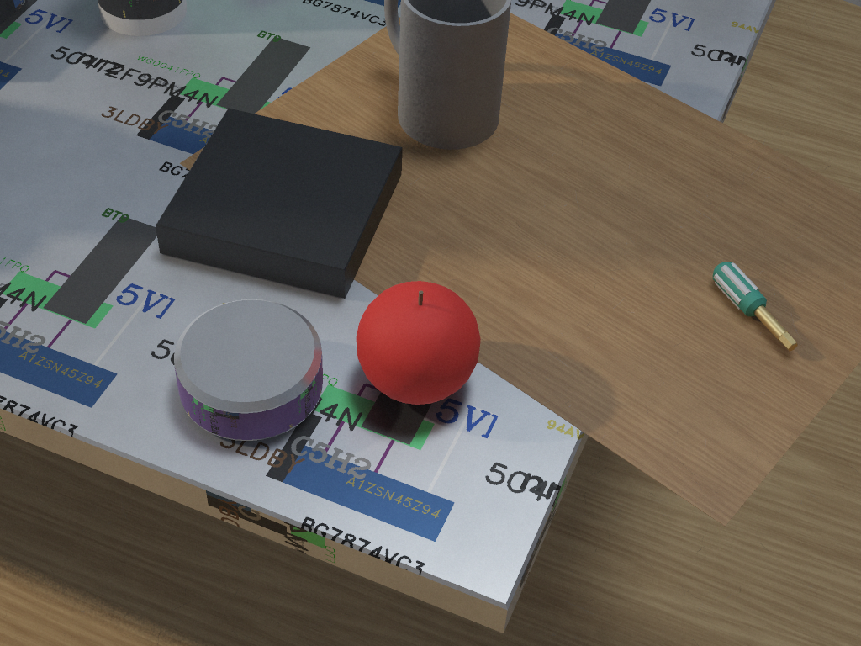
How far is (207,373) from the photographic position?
0.737 meters

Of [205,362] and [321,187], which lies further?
[321,187]

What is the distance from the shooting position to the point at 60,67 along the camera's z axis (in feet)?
3.169

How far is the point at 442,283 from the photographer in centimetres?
83.8

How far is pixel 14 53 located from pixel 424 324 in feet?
1.457

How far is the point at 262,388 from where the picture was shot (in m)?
0.731

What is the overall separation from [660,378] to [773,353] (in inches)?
3.01

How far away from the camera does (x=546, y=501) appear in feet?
2.397

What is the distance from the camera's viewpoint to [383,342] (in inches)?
28.72

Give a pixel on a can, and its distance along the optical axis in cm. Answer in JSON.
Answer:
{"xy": [249, 369], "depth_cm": 73.9}

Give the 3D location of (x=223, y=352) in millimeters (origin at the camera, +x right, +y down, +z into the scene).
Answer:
(-119, 17, 747)

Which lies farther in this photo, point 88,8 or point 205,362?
point 88,8

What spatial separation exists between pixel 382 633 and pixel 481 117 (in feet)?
2.081

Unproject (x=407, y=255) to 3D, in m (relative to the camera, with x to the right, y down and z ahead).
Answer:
(-0.015, -0.044, 0.853)

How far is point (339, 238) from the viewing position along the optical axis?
0.823m

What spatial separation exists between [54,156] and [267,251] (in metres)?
0.196

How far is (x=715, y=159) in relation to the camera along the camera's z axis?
3.044ft

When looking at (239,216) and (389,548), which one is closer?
(389,548)
